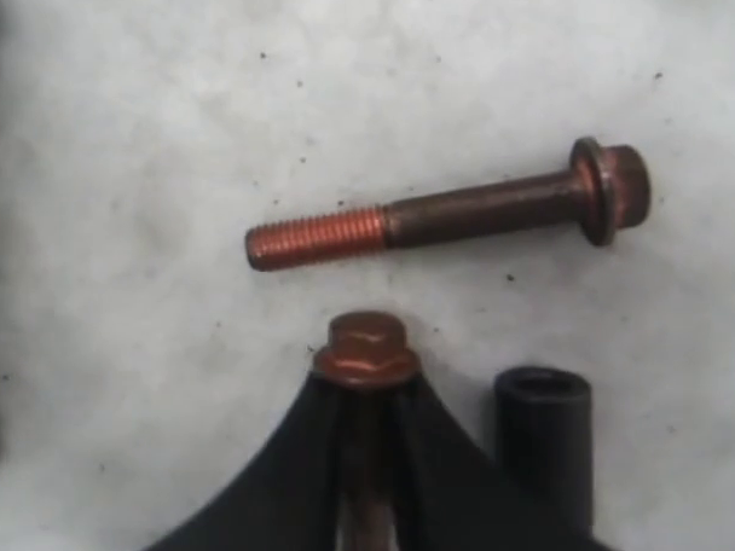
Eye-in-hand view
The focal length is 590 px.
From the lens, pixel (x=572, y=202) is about 4.2 inches away.
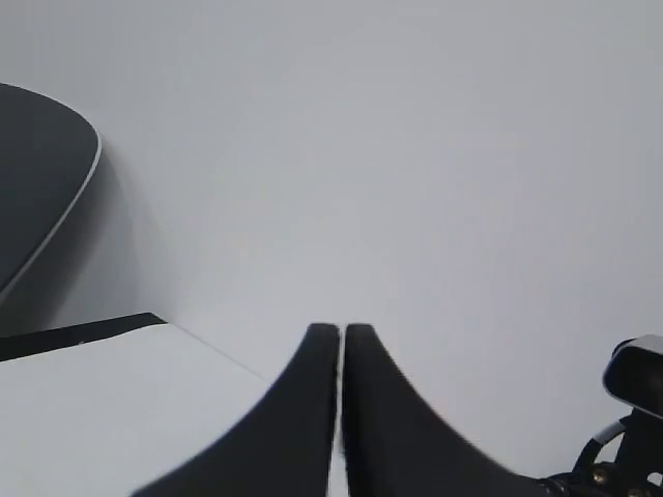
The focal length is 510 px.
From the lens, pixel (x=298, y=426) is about 3.0 inches away.
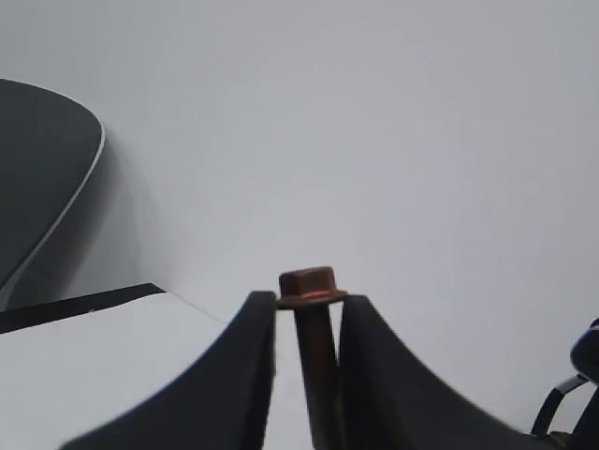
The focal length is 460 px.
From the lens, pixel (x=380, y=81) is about 24.3 inches away.
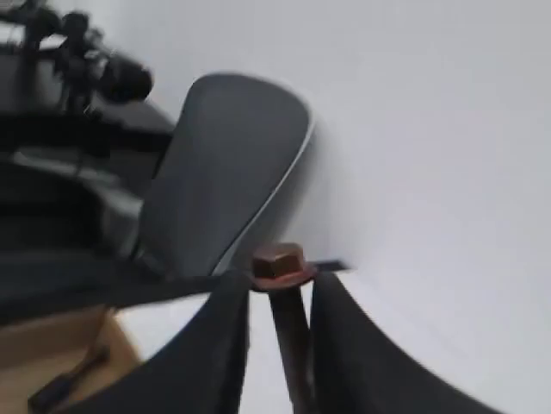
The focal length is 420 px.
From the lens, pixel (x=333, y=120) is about 33.9 inches away.
